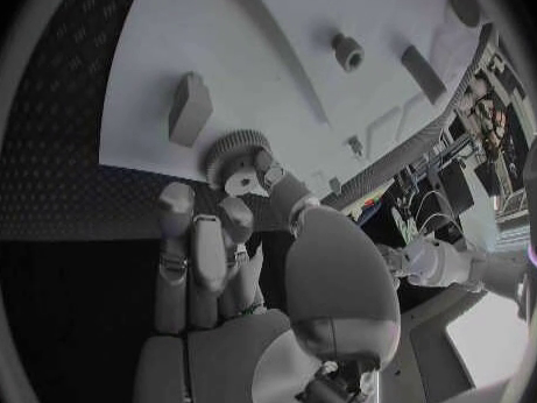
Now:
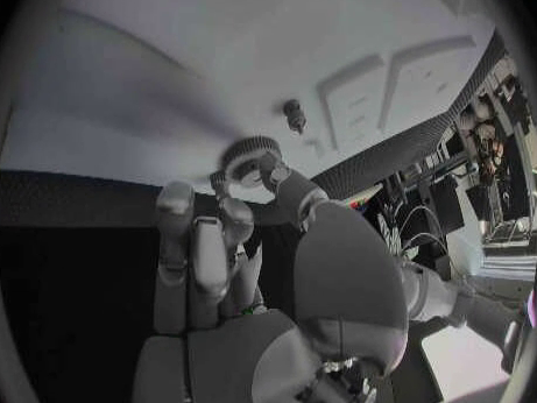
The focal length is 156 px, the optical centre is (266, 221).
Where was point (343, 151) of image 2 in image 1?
[371, 159]
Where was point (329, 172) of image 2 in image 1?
[358, 176]
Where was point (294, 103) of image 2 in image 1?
[355, 137]
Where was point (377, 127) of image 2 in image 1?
[394, 140]
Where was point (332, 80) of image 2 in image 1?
[375, 123]
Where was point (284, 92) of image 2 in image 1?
[352, 133]
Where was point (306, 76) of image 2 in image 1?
[364, 123]
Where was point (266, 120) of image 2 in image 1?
[338, 148]
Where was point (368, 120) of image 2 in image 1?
[389, 138]
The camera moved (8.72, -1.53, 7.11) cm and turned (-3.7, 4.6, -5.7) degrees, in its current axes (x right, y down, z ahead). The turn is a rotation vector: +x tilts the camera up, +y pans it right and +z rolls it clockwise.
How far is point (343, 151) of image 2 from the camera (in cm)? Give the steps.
Match in image 1: (371, 159)
Lens distortion: too large to triangulate
Estimated depth ≈ 20.7 cm
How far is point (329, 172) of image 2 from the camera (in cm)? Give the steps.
Match in image 1: (358, 176)
Lens distortion: too large to triangulate
Estimated depth ≈ 28.3 cm
